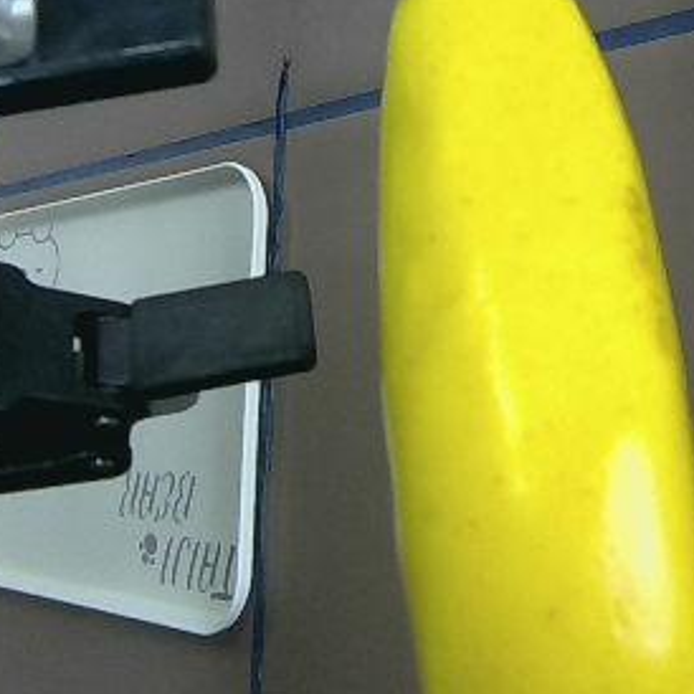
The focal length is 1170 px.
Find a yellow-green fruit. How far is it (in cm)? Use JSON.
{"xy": [550, 517], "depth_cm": 13.4}
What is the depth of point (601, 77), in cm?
17.2
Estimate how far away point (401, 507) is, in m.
0.149
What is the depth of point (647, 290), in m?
0.151
